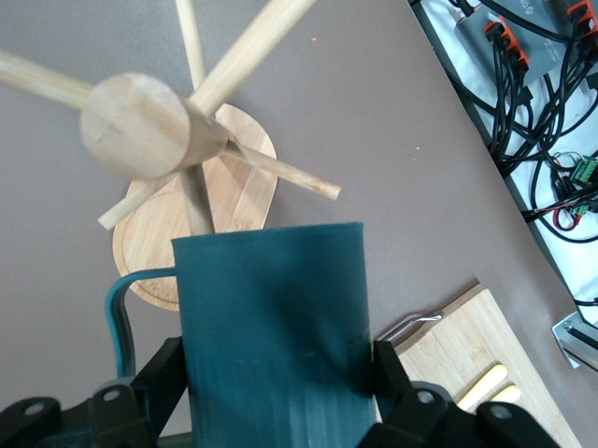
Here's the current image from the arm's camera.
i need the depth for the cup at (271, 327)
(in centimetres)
11.4 cm
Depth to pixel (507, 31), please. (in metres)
0.346 m
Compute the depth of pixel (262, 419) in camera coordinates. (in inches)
4.5 in
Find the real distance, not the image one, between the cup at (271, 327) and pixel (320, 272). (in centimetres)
2.3 cm
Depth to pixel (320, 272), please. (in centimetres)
11.8 cm
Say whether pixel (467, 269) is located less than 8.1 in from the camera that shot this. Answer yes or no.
no
